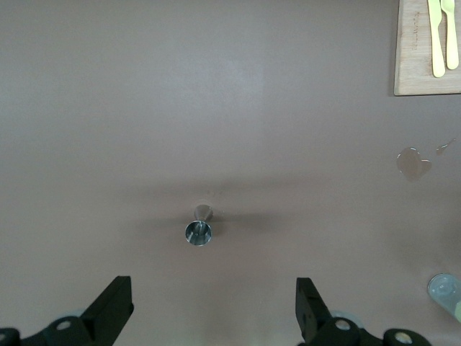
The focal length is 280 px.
how far forward must the claw go to be level with the metal jigger at (198, 230)
Give it in centimeters. 34.3 cm
how far sideways is the metal jigger at (198, 230) from the tool tip
Give it in centimeters. 5.4 cm left
